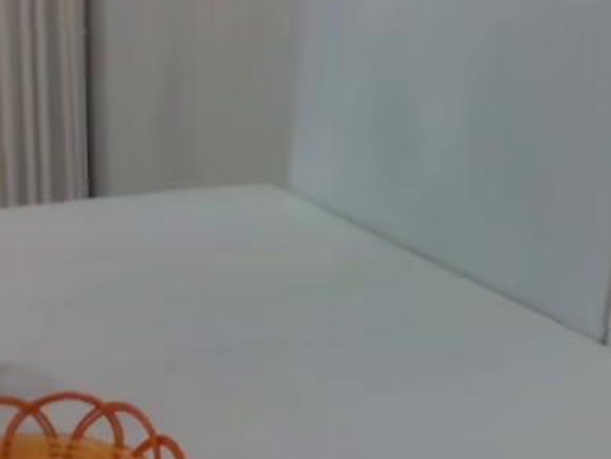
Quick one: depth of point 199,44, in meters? 1.331 meters
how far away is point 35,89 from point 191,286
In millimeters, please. 1168 millimeters
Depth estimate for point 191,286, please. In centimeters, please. 66.3 centimeters
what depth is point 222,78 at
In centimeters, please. 128.1 centimeters
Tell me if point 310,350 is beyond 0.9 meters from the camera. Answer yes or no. no
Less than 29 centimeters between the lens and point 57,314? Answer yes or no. no
